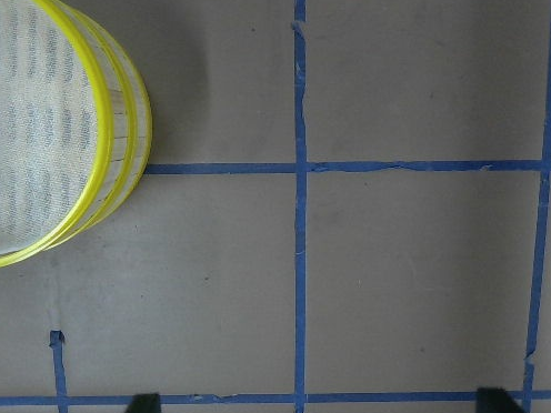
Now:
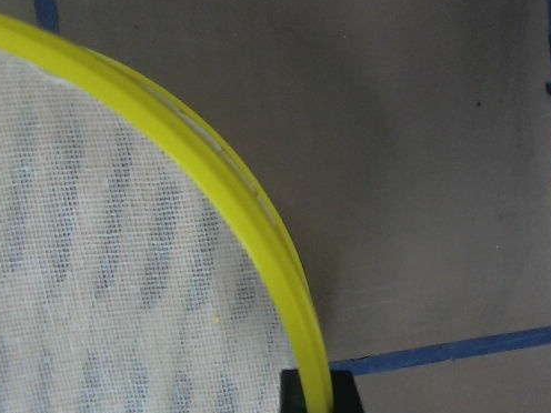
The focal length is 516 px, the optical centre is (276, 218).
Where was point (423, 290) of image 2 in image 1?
[215, 130]
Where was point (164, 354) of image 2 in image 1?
[52, 106]
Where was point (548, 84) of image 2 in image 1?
[292, 24]
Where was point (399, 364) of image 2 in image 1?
[199, 171]
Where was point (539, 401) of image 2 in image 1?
[278, 207]
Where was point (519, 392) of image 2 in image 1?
[266, 199]
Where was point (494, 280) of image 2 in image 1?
[256, 130]
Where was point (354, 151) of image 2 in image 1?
[183, 46]
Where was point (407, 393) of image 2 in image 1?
[202, 189]
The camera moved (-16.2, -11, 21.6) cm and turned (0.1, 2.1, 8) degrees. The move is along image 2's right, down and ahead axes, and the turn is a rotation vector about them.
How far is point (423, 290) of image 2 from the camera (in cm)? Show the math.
In image 1: (215, 130)
Lens distortion: small
Without the rotation = (215, 130) rotated by (-0.1, -2.1, -8) degrees = (184, 141)
Disparity in x = 184 − 423 = -239 px
Pixels from centre = 184 − 276 = -92 px
Depth = (focal length × move right − pixels from centre × move ahead) ÷ disparity = (516 × (-16.2) − (-92) × 21.6) ÷ (-239) = (-8359.2 − (-1987.2)) ÷ (-239) = -6372 ÷ (-239) = 26.7 cm
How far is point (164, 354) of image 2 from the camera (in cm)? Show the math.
In image 1: (52, 106)
Lens distortion: small
Without the rotation = (52, 106) rotated by (-0.1, -2.1, -8) degrees = (16, 139)
Disparity in y = 139 − 354 = -215 px
Pixels from centre = 139 − 218 = -79 px
Depth = (focal length × move down − pixels from centre × move ahead) ÷ disparity = (516 × (-11) − (-79) × 21.6) ÷ (-215) = (-5676 − (-1706.4)) ÷ (-215) = -3969.6 ÷ (-215) = 18.5 cm
